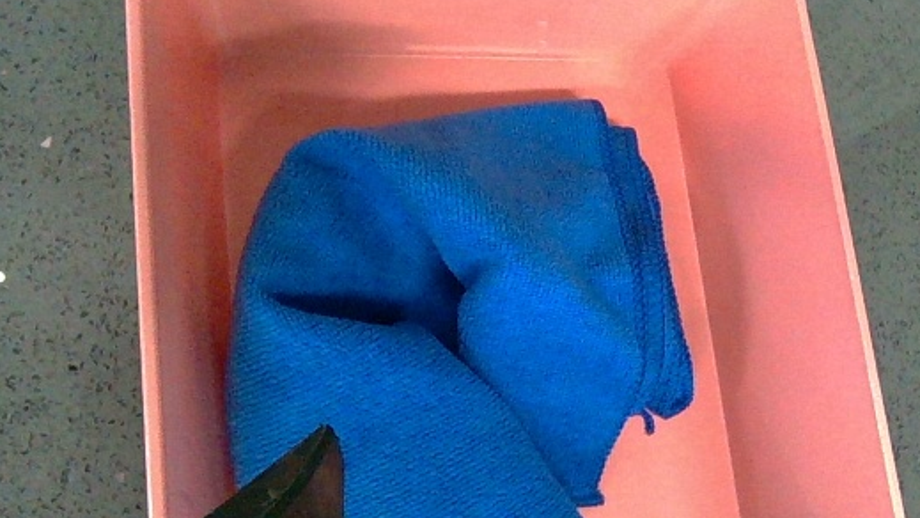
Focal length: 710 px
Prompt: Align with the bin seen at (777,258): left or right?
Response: Right.

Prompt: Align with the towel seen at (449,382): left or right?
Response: Left.

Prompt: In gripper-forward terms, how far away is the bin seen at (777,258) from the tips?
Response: 0.205 metres.

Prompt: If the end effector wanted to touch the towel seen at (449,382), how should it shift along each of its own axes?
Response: 0.051 metres to the left, then 0.092 metres down, then 0.132 metres forward.

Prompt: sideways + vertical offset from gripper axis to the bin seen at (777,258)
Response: 0.087 metres to the right, then 0.079 metres down.

